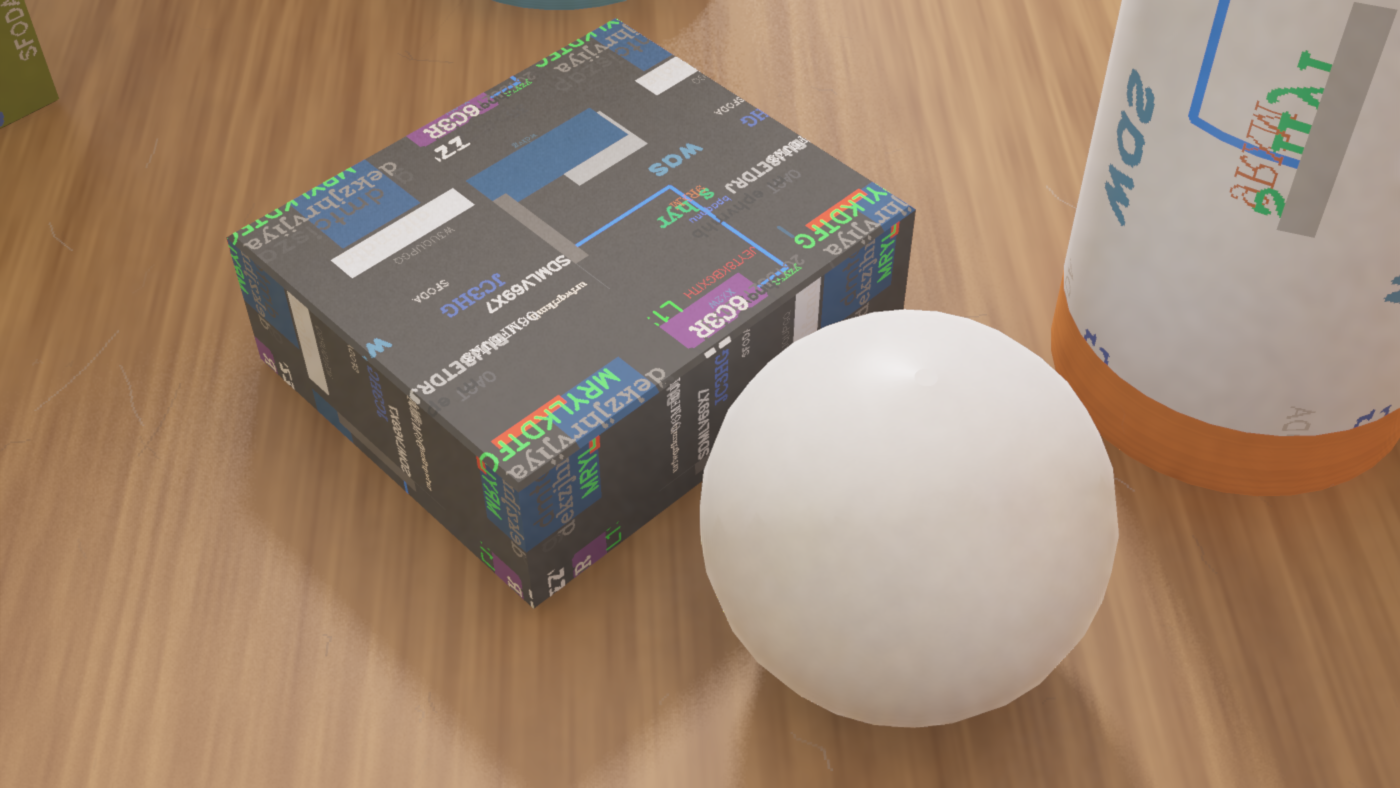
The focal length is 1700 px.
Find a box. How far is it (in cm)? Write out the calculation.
Location: (564, 294)
Opposite edges: (359, 448), (757, 109)
Size in the image = √((757 − 359)² + (448 − 109)²) = 523 px
True size ≈ 8.8 cm
Depth = focal length × true size ÷ size in the image = 1700 × 8.8 ÷ 523 = 28.6 cm
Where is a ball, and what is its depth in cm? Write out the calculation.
Location: (909, 518)
Opposite edges: (754, 378), (1062, 658)
Size in the image = √((1062 − 754)² + (658 − 378)²) = 416 px
True size ≈ 5.4 cm
Depth = focal length × true size ÷ size in the image = 1700 × 5.4 ÷ 416 = 22.1 cm
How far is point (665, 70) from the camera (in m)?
0.298
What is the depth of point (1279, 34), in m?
0.213
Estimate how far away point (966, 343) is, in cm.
21.9
